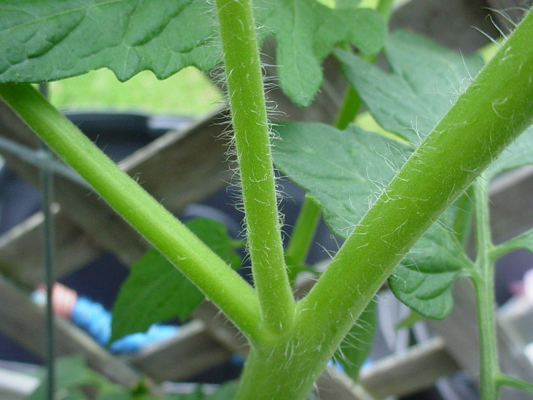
> Tell me the distance between the camera and the blue object at column 103, row 329.
1) 0.281 m
2) 0.548 m
2
> Where along the depth axis is the green stem at column 303, row 233, counting from the camera?
1) 0.339 m
2) 0.210 m
1
> is the weathered wood at column 182, row 355 closer than 0.3 m to the camera
1) No
2) Yes
1
> What's the depth to the spot at column 440, row 201?
1) 2.613 m
2) 0.550 m
3) 1.198 m
4) 0.252 m
4
> Are the camera and the spot at column 310, row 163 more than 0.6 m apart?
1) No
2) Yes
1
> Distance of the spot at column 378, row 237 from the lens?
1) 0.256 m
2) 0.117 m
1
> The green stem at column 303, row 233 from the weathered wood at column 182, row 355, distance?
1) 0.474 m
2) 0.232 m
2
> Depth of the spot at column 419, row 20 from the viewer?
1) 0.401 m
2) 0.267 m
1
